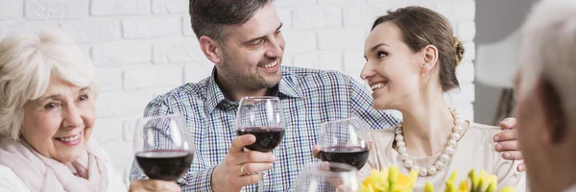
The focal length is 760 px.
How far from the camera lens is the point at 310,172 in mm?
1199

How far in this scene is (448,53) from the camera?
2.34 meters

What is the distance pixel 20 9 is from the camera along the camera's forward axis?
103 inches

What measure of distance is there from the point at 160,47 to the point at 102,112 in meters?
0.32

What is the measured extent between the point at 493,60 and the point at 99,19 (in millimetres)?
2887

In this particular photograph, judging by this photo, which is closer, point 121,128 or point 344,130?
point 344,130

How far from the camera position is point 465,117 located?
3.25m

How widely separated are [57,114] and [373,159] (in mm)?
930

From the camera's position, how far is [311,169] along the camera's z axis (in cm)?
121

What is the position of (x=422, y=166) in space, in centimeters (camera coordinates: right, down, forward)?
(40, 21, 225)

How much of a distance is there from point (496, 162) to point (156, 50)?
131 centimetres

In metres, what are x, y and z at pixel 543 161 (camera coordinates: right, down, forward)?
(0.32, 0.08, 0.96)

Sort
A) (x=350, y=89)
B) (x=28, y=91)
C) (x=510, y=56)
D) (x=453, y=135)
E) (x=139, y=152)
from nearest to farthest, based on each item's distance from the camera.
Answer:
(x=139, y=152)
(x=28, y=91)
(x=453, y=135)
(x=350, y=89)
(x=510, y=56)

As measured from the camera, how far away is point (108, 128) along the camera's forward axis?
9.12 ft

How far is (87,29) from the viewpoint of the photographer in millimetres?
2711

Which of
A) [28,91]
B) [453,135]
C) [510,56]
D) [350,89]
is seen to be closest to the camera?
[28,91]

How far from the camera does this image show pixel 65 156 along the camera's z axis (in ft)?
6.73

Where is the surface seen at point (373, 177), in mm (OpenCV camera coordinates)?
(156, 148, 1378)

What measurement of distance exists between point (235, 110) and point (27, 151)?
0.79 meters

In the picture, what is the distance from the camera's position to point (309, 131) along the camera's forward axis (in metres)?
2.63

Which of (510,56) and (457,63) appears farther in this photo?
(510,56)

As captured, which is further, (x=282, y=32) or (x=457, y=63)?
(x=282, y=32)

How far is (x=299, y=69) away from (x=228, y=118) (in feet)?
1.15
